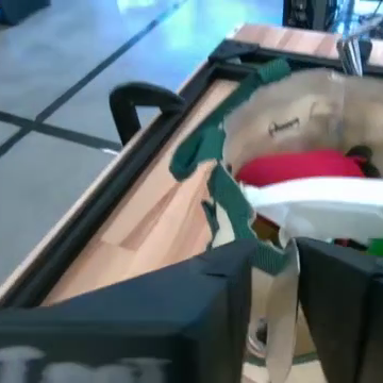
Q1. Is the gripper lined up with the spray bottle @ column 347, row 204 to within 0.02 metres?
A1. No

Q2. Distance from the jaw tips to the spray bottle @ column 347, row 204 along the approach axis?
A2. 3.6 centimetres

